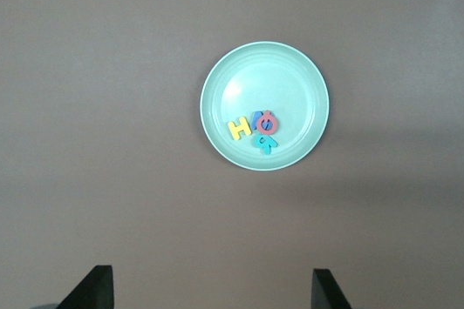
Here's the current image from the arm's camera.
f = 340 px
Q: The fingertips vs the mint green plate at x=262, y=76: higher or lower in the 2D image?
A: lower
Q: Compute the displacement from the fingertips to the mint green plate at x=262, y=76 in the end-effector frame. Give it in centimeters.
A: right: 5.3 / up: 15.9 / forward: 39.0
